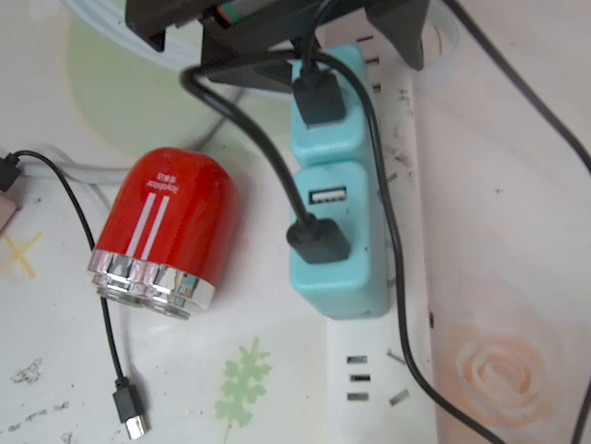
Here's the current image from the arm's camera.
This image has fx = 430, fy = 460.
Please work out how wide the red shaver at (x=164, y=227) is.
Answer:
The red shaver at (x=164, y=227) is approximately 5.4 cm in width.
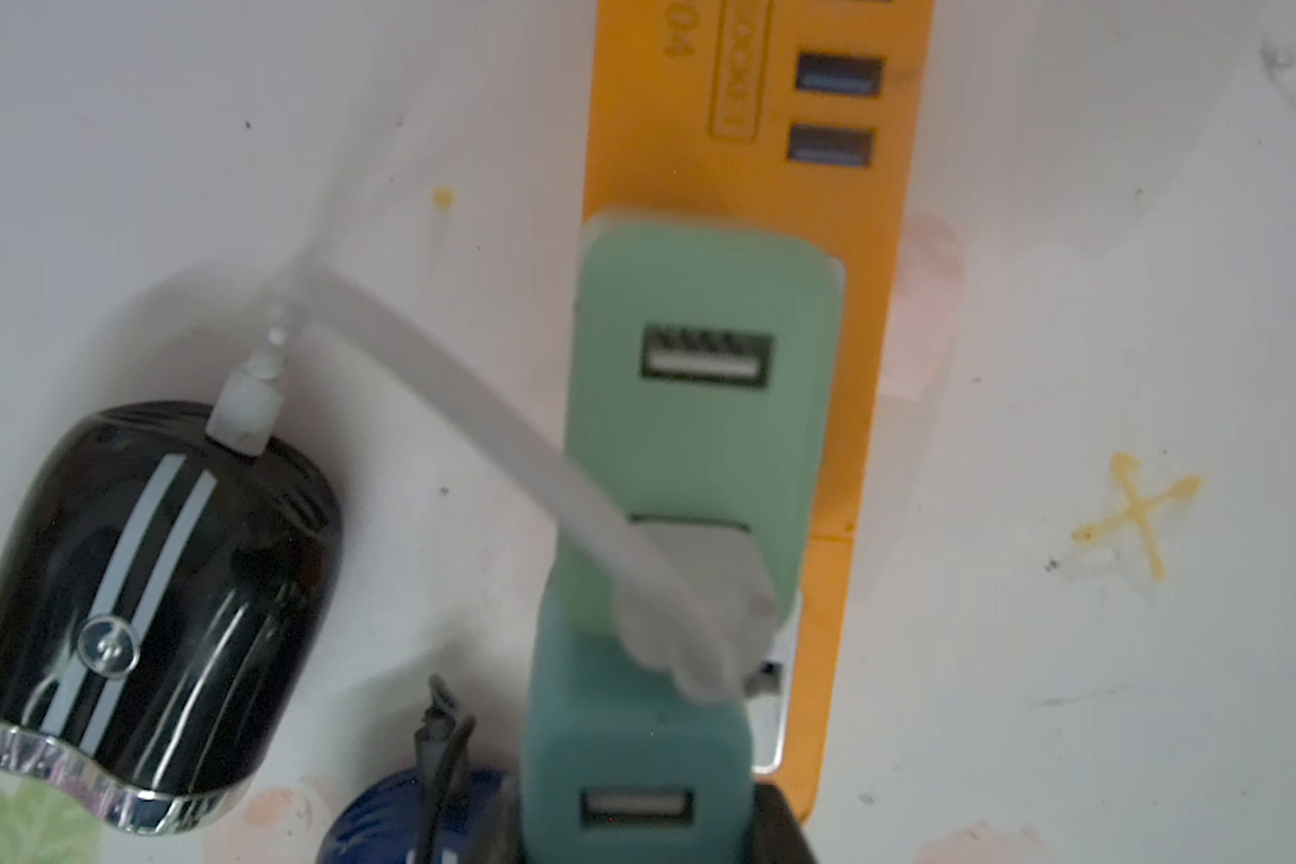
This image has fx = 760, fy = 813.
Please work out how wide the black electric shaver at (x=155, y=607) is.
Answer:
The black electric shaver at (x=155, y=607) is approximately 5.8 cm in width.
